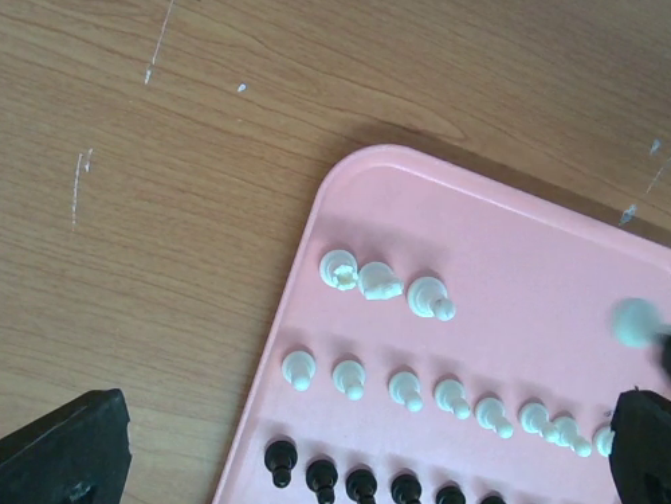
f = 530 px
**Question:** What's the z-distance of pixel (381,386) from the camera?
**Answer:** 26.1 centimeters

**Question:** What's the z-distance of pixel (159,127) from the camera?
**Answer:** 23.4 centimeters

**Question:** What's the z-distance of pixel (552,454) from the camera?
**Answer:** 27.9 centimeters

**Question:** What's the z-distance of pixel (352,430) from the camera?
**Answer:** 26.2 centimeters

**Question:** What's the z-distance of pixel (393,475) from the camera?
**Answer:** 26.9 centimeters

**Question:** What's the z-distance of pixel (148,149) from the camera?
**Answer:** 23.5 centimeters

